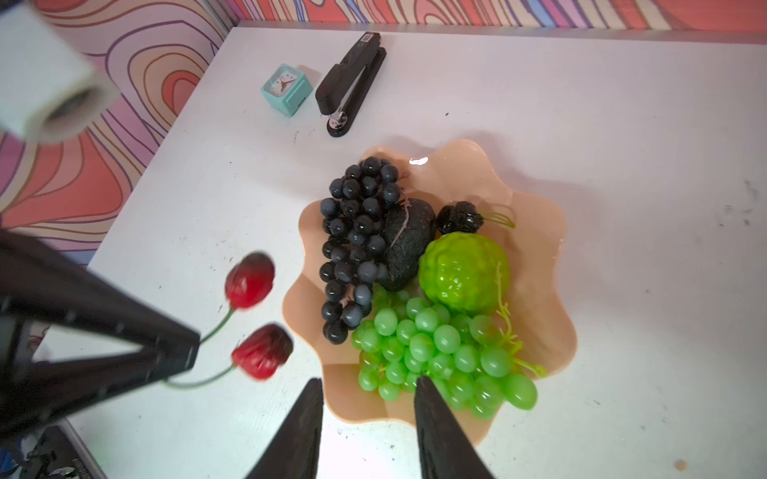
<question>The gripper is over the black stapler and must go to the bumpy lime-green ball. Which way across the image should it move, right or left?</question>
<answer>Right.</answer>
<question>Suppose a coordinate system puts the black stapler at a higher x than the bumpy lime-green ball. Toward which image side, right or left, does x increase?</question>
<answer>Left.</answer>
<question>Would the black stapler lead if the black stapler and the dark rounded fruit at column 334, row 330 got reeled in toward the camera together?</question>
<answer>No.</answer>
